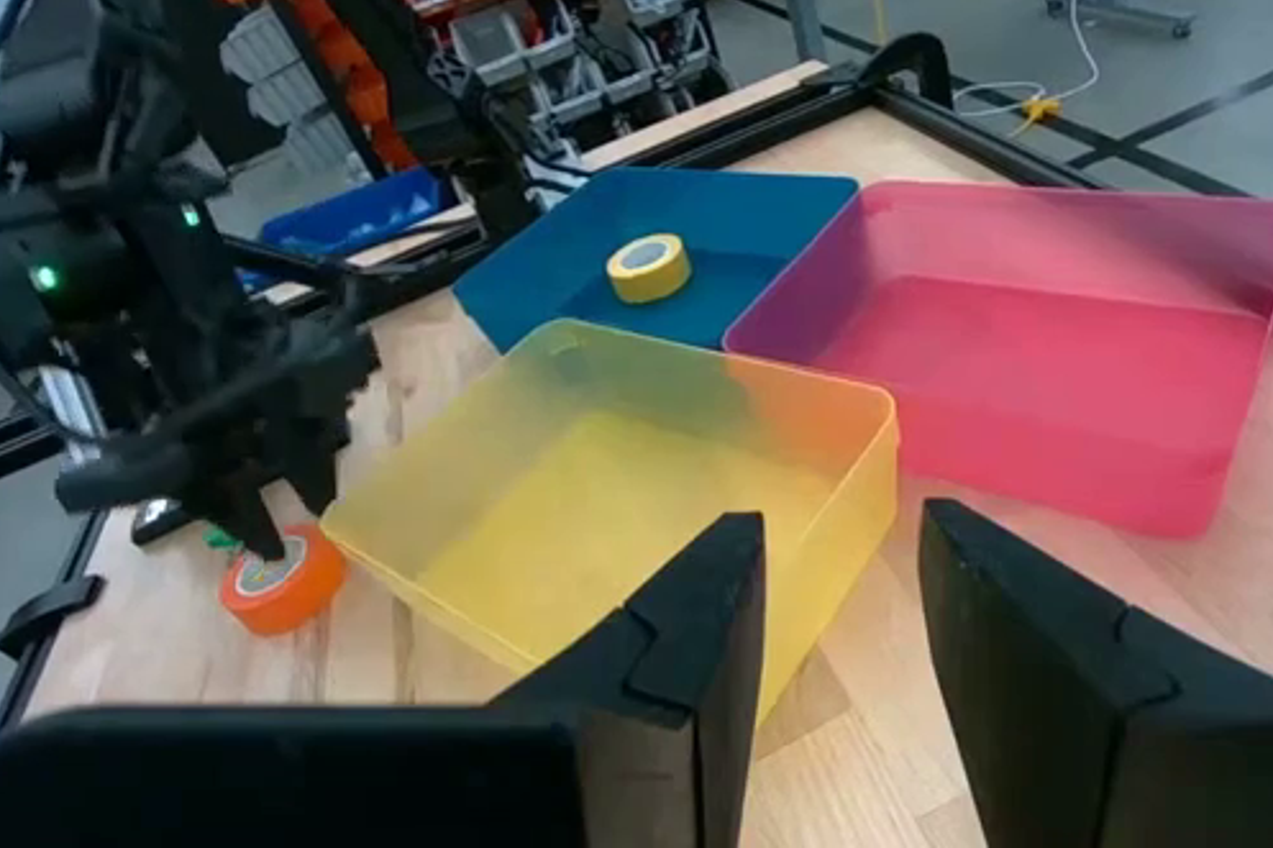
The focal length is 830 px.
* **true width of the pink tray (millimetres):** 252
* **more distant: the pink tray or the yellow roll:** yellow roll
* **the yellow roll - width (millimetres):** 57
